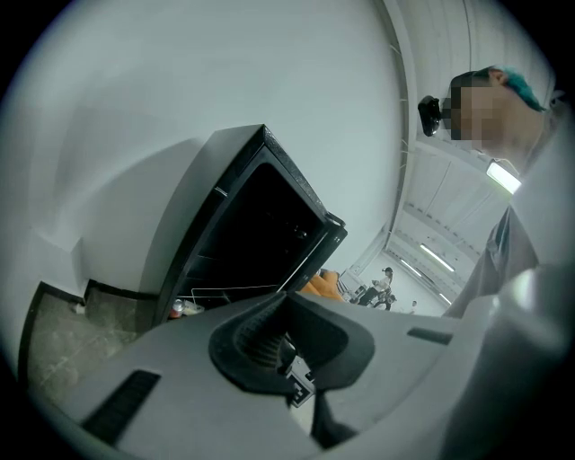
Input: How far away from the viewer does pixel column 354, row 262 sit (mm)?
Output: 3128 millimeters
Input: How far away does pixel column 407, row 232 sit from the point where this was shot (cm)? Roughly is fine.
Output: 334 centimeters
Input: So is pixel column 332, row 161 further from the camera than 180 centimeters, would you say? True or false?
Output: False
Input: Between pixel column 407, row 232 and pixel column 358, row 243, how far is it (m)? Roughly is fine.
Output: 2.57 meters
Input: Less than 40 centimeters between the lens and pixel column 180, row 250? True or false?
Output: True
